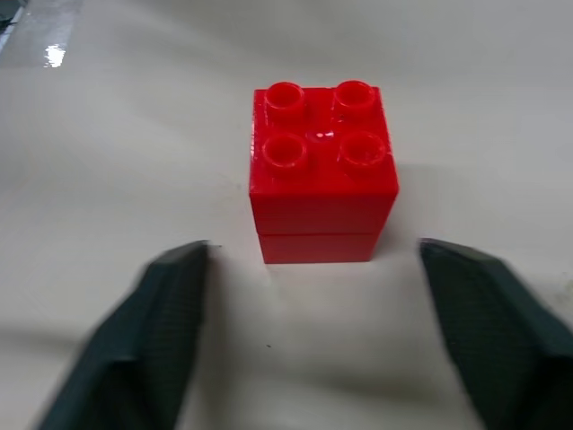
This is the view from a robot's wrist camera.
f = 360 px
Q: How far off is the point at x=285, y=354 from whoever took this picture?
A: Approx. 10.0 cm.
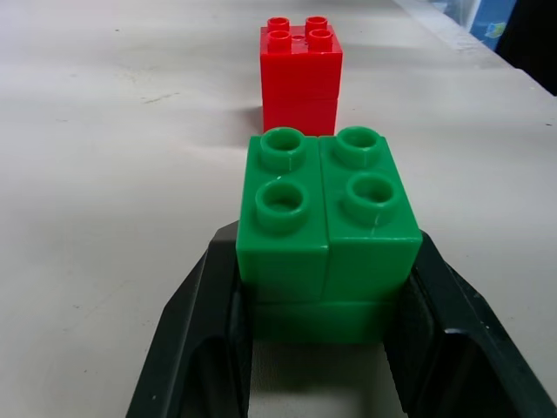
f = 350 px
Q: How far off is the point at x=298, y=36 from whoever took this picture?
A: Approx. 14.0 cm.
